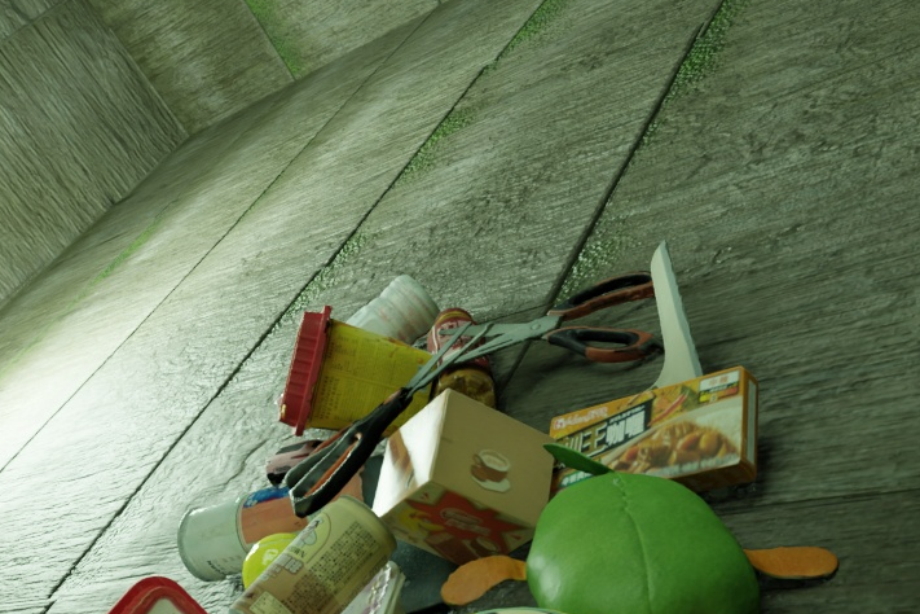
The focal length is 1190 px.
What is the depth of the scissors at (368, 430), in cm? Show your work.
Opposite edges: (291, 497), (491, 326)
Physical size across the view ≈ 20.3 cm
Apparent size = sqrt((491 - 291)^2 + (497 - 326)^2) = 263 px
Distance = focal length * physical size / apparent size = 1190 * 20.3 / 263 = 91.9 cm
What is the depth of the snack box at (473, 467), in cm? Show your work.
Opposite edges: (383, 446), (539, 516)
Physical size across the view ≈ 12.1 cm
Apparent size = sqrt((539 - 383)^2 + (516 - 446)^2) = 171 px
Distance = focal length * physical size / apparent size = 1190 * 12.1 / 171 = 84.2 cm
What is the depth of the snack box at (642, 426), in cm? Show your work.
Opposite edges: (551, 439), (757, 387)
Physical size across the view ≈ 14.5 cm
Apparent size = sqrt((757 - 551)^2 + (439 - 387)^2) = 212 px
Distance = focal length * physical size / apparent size = 1190 * 14.5 / 212 = 81.4 cm
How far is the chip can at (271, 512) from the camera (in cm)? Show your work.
Opposite edges: (178, 552), (363, 496)
Physical size across the view ≈ 16.8 cm
Apparent size = sqrt((363 - 178)^2 + (552 - 496)^2) = 193 px
Distance = focal length * physical size / apparent size = 1190 * 16.8 / 193 = 103.6 cm
